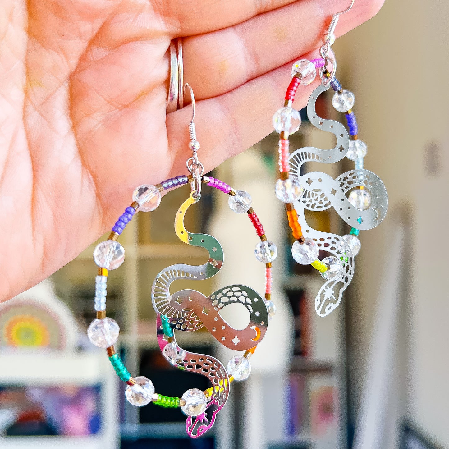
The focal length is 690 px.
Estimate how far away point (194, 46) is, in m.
0.185
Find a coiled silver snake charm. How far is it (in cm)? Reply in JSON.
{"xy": [207, 316], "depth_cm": 17.8}
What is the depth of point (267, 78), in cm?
18.9
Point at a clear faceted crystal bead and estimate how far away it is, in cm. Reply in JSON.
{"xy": [103, 332], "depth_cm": 17.0}
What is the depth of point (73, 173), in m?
0.184
